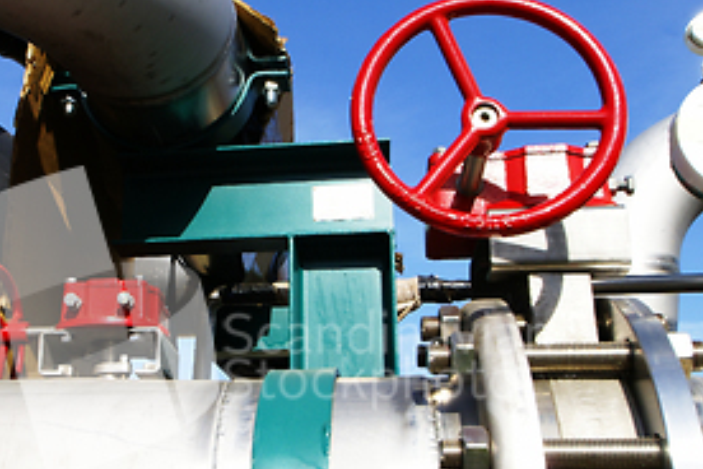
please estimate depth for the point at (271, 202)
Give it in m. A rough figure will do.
Roughly 1.17 m
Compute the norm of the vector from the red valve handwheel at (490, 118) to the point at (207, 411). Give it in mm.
Roughly 377 mm
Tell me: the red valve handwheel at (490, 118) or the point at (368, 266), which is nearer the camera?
The red valve handwheel at (490, 118)
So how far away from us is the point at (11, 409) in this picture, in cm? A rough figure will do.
Roughly 69 cm
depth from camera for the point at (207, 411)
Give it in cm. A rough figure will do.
Roughly 68 cm
